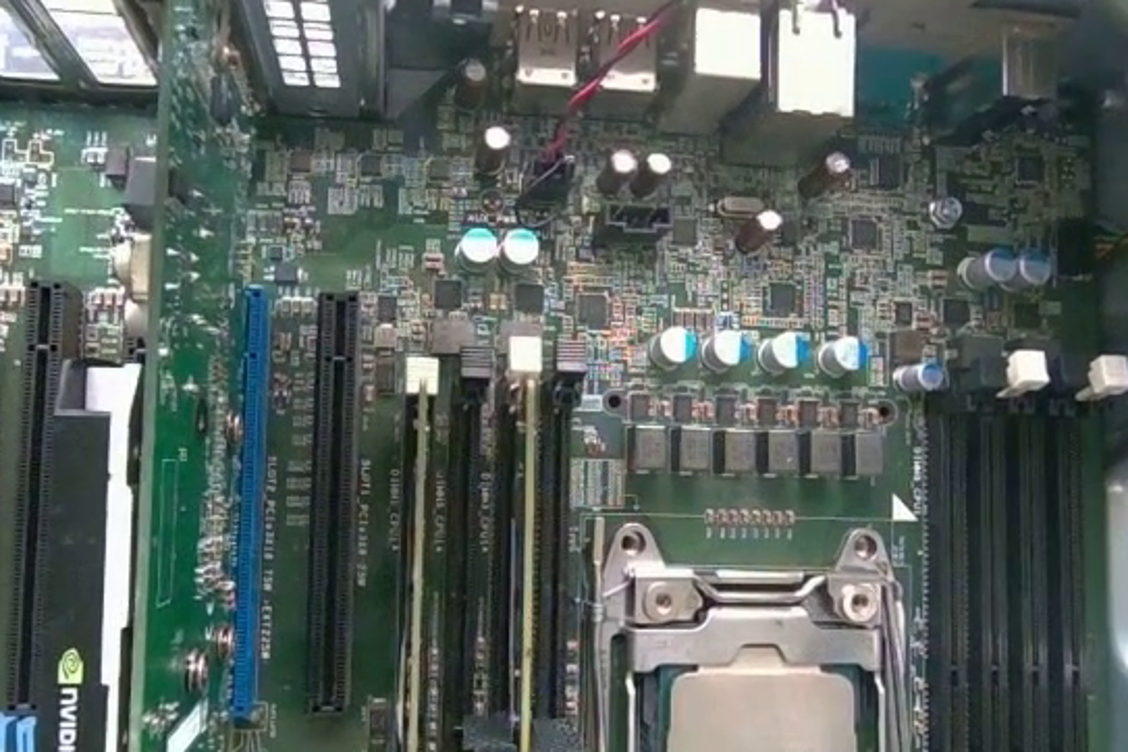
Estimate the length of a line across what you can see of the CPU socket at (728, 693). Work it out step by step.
Actual size ≈ 7.2 cm
Edges: (600, 690), (907, 698)
Apparent size = √((907 − 600)² + (698 − 690)²) = 307 px
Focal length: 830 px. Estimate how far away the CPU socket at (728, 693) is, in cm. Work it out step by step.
Distance from the camera = focal length × actual size / apparent size = 830 × 7.2 / 307 = 19.5 cm
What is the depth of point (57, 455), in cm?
11.1
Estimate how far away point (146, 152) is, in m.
0.184
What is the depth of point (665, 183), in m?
0.193
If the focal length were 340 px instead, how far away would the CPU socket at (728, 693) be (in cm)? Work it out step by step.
Distance from the camera = focal length × actual size / apparent size = 340 × 7.2 / 307 = 8.0 cm
